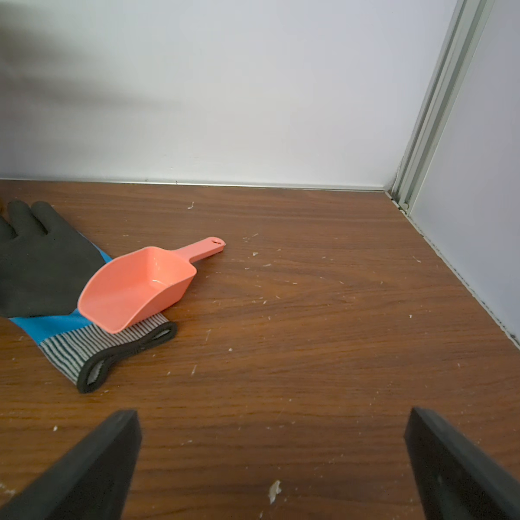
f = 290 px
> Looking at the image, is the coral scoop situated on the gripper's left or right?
left
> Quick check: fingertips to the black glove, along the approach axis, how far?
172 millimetres
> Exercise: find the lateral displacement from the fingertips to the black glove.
left 229 millimetres
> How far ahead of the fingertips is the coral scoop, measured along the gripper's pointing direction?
152 millimetres
